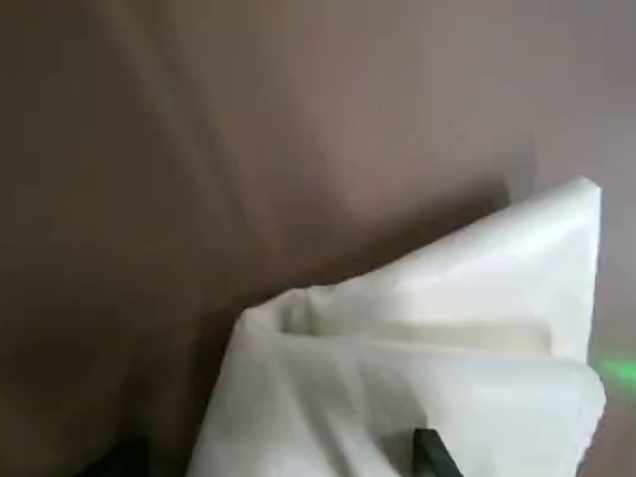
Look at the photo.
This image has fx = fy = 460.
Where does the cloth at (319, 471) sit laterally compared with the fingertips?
Right by 1.2 cm.
